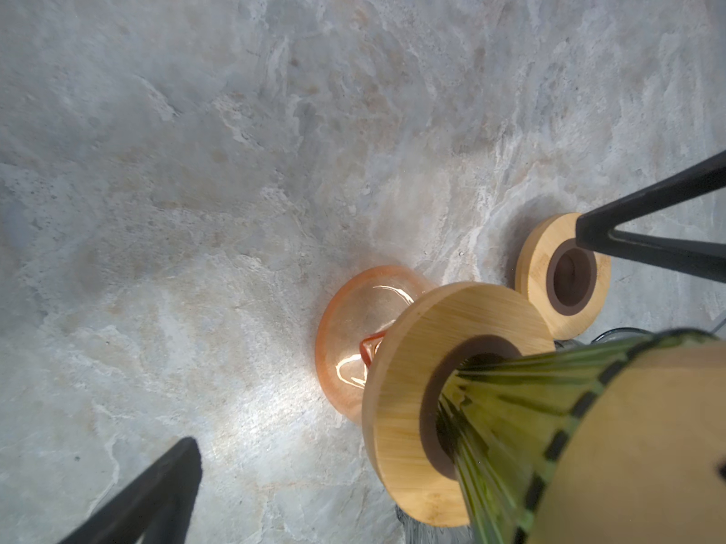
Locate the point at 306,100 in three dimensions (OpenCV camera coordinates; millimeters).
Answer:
(-37, -101, 193)

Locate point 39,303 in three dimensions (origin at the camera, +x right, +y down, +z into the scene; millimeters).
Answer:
(-165, 15, 147)

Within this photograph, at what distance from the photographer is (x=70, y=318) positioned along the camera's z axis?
0.501ft

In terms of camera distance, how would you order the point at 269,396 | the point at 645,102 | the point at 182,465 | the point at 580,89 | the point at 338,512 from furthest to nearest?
1. the point at 645,102
2. the point at 580,89
3. the point at 338,512
4. the point at 269,396
5. the point at 182,465

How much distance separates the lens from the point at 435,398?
0.404ft

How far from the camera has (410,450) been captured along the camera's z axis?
12.0 cm

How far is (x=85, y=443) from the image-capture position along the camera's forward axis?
0.159 m

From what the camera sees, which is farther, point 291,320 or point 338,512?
point 338,512

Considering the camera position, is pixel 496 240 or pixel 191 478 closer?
pixel 191 478

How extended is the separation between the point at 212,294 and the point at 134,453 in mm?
96

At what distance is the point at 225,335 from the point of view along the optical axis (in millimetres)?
183

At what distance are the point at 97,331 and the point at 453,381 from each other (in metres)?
0.184

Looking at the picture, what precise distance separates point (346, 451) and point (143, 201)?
20.2 centimetres

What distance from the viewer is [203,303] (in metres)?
0.177

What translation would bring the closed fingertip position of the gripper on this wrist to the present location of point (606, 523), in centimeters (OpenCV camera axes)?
(4.6, -1.4, -4.1)

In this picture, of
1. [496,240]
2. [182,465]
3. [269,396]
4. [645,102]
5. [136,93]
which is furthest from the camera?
[645,102]

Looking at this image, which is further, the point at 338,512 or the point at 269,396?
the point at 338,512

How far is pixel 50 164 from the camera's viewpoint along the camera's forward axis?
0.146 m

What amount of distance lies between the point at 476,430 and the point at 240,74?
204 mm

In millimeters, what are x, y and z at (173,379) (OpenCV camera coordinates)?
(-112, 60, 174)

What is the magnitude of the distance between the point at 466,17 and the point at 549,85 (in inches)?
3.75

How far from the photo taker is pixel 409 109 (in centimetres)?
22.2

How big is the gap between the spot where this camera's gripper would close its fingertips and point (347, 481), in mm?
161

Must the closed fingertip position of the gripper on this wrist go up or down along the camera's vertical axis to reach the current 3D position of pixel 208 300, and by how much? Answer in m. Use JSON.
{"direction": "up", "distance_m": 0.037}

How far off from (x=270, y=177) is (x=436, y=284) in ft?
0.464

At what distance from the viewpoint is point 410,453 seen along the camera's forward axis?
120mm

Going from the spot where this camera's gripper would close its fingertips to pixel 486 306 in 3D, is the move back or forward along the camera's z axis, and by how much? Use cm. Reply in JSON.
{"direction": "forward", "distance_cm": 3.9}
